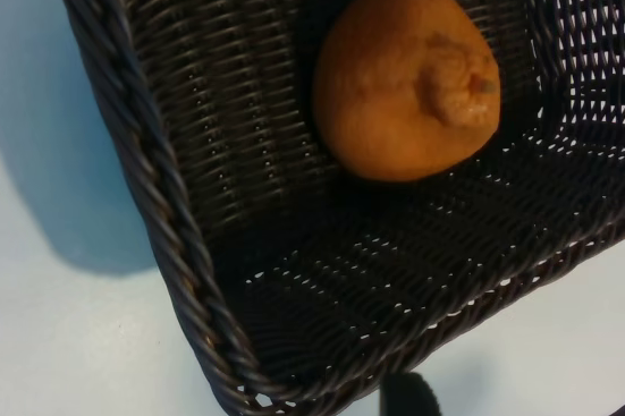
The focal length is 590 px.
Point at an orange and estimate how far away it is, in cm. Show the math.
Position in the image: (404, 83)
Endpoints: (349, 7), (454, 165)
Apparent span = sqrt((454 - 349)^2 + (165 - 7)^2) = 190 px
Actual span ≈ 7.9 cm
Distance = focal length * actual span / apparent span = 590 * 7.9 / 190 = 24.5 cm
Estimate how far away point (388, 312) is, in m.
0.216
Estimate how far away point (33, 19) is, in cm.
20.3
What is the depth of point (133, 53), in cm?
15.4
